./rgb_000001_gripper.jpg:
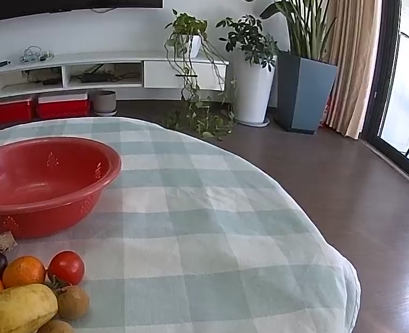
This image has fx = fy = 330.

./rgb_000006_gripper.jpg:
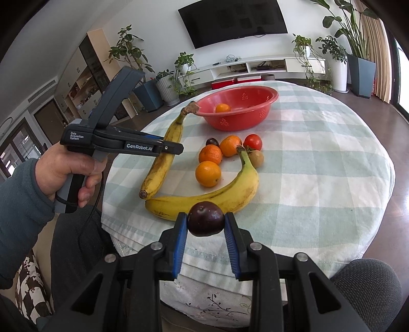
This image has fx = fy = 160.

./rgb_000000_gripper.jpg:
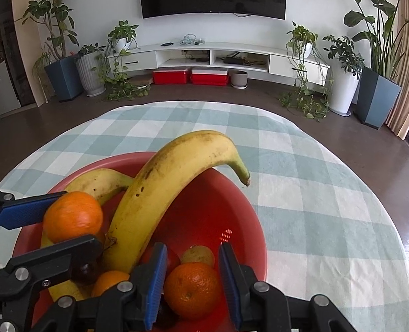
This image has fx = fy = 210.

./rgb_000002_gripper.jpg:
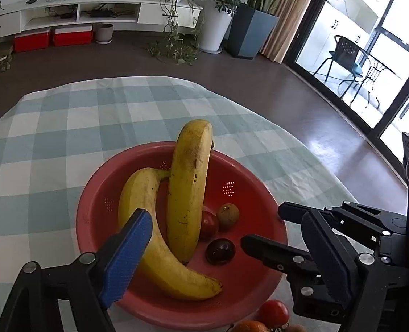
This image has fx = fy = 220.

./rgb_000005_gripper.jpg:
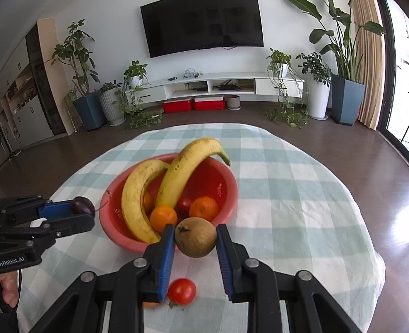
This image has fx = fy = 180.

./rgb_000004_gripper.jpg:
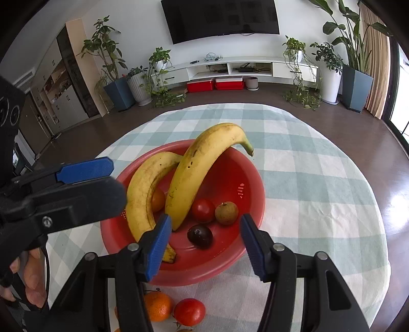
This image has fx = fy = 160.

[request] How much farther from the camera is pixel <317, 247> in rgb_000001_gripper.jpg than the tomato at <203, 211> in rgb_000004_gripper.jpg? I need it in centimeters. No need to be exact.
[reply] 15
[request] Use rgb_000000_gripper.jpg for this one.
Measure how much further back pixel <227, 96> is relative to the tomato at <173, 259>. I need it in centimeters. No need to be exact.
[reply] 152
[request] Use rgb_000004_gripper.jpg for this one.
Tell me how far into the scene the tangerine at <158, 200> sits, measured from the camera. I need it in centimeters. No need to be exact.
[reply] 19
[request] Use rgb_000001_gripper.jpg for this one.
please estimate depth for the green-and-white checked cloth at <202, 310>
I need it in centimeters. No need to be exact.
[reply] 23
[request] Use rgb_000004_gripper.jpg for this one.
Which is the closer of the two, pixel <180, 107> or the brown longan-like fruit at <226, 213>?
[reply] brown longan-like fruit at <226, 213>
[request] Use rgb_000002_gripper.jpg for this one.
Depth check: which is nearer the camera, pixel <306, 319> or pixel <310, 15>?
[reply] pixel <306, 319>
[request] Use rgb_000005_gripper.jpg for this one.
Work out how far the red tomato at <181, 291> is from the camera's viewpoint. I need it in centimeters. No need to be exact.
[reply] 15
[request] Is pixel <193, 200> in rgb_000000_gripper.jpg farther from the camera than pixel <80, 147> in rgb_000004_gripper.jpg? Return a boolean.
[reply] False
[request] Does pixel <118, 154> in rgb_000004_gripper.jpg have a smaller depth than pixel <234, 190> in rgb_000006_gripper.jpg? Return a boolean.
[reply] False
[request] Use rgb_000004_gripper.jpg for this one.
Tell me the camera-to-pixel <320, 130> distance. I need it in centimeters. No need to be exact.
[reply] 99
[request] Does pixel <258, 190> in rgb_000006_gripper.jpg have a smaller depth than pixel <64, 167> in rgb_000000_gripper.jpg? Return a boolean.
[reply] True
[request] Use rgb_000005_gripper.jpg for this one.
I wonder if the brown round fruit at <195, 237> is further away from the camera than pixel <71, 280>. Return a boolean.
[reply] False
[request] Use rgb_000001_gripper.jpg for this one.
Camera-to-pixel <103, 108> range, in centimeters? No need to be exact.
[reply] 210
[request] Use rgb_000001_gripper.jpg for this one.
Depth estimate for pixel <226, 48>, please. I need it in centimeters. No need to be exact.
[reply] 218
